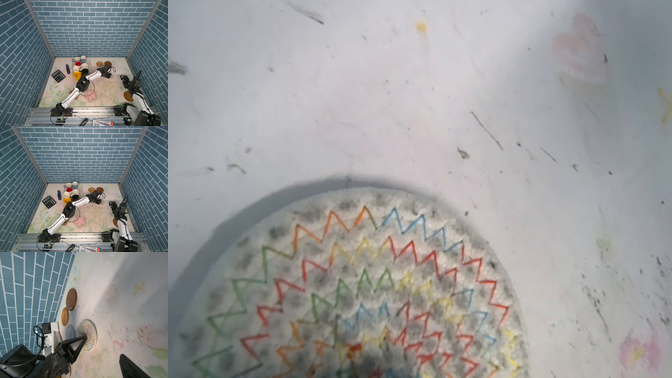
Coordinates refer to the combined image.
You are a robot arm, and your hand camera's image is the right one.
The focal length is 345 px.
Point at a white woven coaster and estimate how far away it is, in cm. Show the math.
Pixel: (356, 299)
Edges: (178, 337), (525, 337)
Apparent span = 525 - 178 = 347 px
Actual span ≈ 10.1 cm
Depth = focal length * actual span / apparent span = 345 * 10.1 / 347 = 10.0 cm
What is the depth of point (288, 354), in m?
0.090
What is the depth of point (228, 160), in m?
0.094
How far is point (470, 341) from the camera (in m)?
0.109
